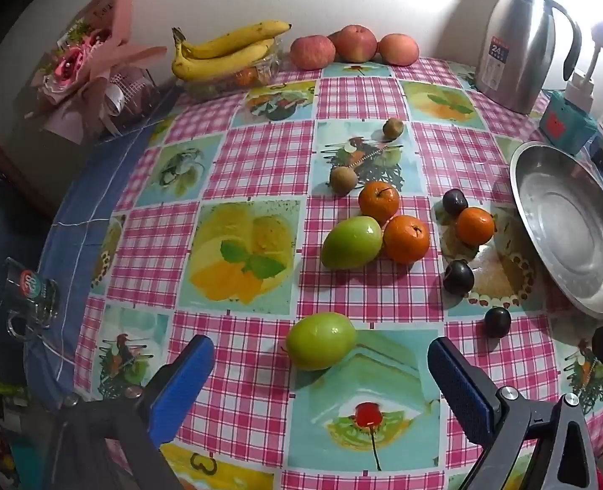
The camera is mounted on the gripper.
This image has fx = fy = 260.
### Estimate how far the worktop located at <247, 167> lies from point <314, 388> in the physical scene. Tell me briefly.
Roughly 24.3 centimeters in a straight line.

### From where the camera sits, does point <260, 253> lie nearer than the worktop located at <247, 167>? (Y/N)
Y.

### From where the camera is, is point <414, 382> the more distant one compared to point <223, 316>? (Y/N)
N.

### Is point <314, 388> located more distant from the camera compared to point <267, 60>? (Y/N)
N.

